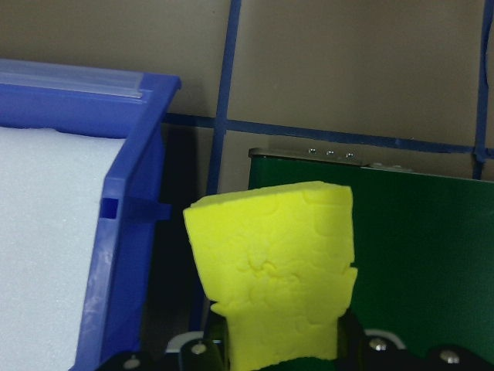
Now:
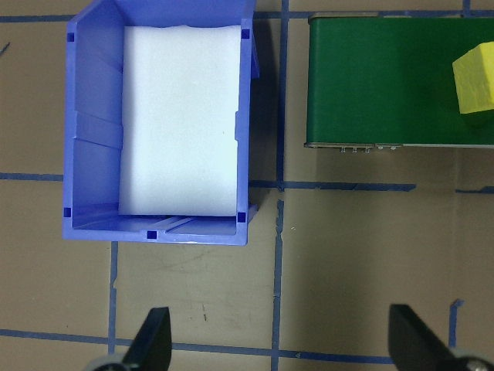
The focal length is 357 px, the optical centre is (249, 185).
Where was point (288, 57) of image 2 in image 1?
[219, 189]
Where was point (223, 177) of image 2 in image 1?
out of view
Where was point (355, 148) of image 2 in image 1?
out of view
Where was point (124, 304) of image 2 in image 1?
out of view
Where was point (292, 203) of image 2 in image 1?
out of view
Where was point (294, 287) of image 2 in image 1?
out of view
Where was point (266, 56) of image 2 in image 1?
[185, 184]
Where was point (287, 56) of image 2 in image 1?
[218, 187]
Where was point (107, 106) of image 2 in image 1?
out of view
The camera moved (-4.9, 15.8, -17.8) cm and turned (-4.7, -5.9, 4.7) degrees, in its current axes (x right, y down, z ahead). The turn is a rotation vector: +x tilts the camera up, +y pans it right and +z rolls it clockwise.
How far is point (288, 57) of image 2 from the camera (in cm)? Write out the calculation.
Match in image 1: (219, 189)
Lens distortion: small
With the camera's turn undone = (219, 189) rotated by (4.7, 5.9, -4.7) degrees = (255, 161)
Shift in y = 161 - 57 = 104 px
Pixels from centre = 161 - 185 = -24 px
Depth = (focal length * move down - pixels from centre * move ahead) / shift = (357 * 15.8 - (-24) * (-17.8)) / 104 = (5640.6 - 427.2) / 104 = 5213.4 / 104 = 50.1 cm
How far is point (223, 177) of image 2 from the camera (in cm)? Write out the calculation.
Match in image 1: out of view, so can't triangulate
Depth ~ 47.2 cm
